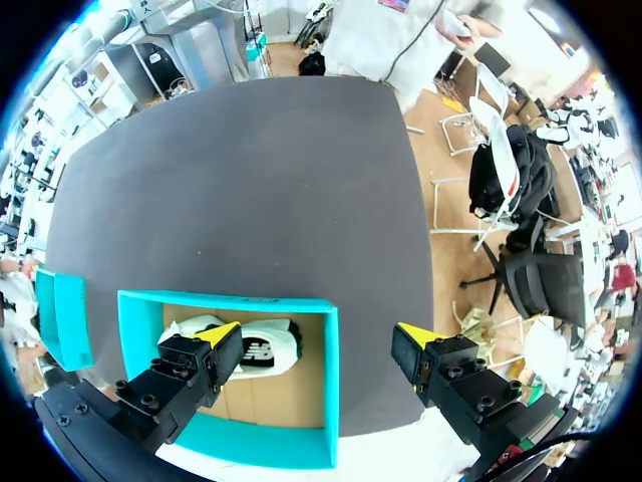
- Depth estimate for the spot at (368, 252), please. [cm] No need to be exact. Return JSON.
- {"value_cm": 41}
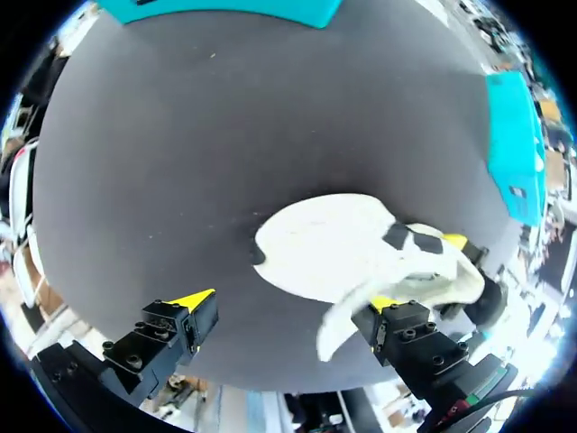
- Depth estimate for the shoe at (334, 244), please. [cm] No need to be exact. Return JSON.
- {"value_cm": 15}
